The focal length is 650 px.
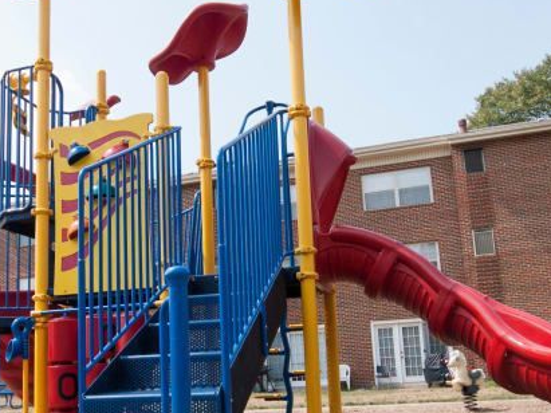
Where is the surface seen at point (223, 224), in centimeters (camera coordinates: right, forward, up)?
(-37, 451, -13)

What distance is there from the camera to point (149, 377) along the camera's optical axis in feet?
13.7

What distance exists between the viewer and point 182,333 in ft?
8.75

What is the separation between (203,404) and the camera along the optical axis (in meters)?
3.63

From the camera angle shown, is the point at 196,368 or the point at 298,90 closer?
the point at 196,368

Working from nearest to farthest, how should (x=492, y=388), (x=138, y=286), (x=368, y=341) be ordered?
(x=138, y=286), (x=492, y=388), (x=368, y=341)

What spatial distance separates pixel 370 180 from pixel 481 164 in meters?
3.49

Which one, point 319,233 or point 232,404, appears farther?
point 319,233

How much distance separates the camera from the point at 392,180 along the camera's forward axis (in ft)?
70.9

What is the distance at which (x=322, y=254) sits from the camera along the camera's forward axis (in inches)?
252

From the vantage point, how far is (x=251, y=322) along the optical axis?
426 centimetres

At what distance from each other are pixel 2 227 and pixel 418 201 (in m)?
16.2

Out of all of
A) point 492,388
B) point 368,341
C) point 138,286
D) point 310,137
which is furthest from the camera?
point 368,341

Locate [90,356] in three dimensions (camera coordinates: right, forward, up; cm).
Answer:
(-134, 467, -108)

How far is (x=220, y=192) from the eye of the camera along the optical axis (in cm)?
474

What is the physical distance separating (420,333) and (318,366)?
1615 cm

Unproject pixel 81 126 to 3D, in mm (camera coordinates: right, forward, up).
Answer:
(-1941, 6469, 792)

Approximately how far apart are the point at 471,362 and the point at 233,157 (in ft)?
52.6

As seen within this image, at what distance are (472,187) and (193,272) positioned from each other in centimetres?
1586

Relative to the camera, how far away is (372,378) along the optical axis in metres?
20.3

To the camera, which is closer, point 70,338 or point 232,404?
point 232,404

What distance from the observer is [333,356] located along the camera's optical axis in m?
6.19

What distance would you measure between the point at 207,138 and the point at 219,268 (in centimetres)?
303
